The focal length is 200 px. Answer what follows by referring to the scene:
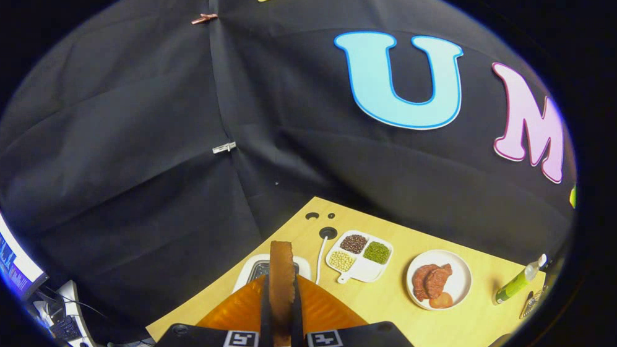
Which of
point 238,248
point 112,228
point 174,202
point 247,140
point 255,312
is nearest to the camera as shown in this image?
point 255,312

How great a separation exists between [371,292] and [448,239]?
0.377 m

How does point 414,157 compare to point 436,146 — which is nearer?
point 436,146

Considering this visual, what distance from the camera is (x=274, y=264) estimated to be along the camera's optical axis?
0.392ft

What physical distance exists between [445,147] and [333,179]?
0.422m

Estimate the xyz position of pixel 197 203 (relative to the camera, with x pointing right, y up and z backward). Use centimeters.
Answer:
(-45.9, -13.1, -74.2)

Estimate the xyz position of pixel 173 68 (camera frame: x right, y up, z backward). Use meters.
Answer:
(-0.482, 0.487, -0.544)

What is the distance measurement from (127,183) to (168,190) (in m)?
0.174

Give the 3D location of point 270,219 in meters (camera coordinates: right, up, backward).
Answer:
(-0.197, -0.275, -1.030)

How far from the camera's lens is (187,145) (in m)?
0.674

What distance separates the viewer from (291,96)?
2.123ft

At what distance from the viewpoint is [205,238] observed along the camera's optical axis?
0.778 metres

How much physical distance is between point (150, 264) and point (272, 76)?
37.65 inches

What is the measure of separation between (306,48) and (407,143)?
43.6 centimetres

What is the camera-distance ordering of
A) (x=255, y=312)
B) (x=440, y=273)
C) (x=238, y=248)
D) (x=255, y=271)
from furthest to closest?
1. (x=238, y=248)
2. (x=440, y=273)
3. (x=255, y=271)
4. (x=255, y=312)

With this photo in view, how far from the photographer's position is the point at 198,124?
70.0cm

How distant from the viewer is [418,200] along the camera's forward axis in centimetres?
57.0

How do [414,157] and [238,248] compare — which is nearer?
[414,157]

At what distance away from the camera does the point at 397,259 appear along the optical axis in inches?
18.42

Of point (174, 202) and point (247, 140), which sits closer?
point (174, 202)

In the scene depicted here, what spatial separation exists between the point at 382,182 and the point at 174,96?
81.0 centimetres

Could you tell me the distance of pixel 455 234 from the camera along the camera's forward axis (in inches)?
20.40

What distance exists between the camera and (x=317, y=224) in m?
0.633
